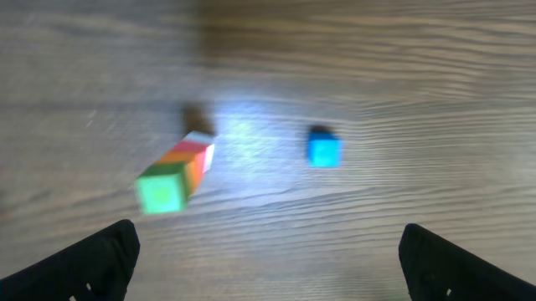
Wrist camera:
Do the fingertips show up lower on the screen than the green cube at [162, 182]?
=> Yes.
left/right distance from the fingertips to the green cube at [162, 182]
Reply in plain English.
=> To line the gripper up with the green cube at [162, 182], it needs to move 66 millimetres to the left.
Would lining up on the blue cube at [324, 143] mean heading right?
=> Yes.
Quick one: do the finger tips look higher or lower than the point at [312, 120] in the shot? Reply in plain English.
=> The finger tips are lower in the shot.
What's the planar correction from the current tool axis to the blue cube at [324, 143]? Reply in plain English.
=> To line the gripper up with the blue cube at [324, 143] in its own frame, it should move 49 millimetres to the right and 35 millimetres down.
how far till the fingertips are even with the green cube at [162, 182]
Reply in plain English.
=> Moving straight along its axis, the tool tip reaches the level of the green cube at [162, 182] after 66 millimetres.
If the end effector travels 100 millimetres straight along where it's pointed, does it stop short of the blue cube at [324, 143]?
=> Yes.
